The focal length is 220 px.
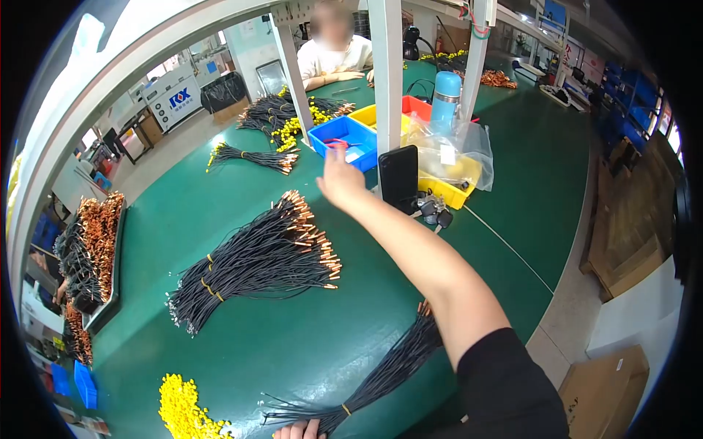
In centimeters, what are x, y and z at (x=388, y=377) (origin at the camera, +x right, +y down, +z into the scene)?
(6.3, 23.5, 29.2)

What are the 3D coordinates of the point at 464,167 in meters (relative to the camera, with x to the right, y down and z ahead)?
(0.287, -0.152, 0.486)

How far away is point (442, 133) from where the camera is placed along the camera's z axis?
0.471 metres

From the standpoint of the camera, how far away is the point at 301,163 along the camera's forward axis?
61.2cm

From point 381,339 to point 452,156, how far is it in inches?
16.41

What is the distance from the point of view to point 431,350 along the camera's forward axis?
0.313 metres

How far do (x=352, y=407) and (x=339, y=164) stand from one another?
42.2 centimetres

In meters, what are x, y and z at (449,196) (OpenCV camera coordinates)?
(0.220, -0.071, 0.449)

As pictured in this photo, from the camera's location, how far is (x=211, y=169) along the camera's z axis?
0.679m

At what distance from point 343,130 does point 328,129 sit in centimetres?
5.5

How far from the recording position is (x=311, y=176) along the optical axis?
0.587 meters

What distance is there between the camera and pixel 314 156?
0.624m

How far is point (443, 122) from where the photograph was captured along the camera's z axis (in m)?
0.460

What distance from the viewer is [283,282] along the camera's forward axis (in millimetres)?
418

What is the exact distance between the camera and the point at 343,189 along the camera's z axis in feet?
1.190
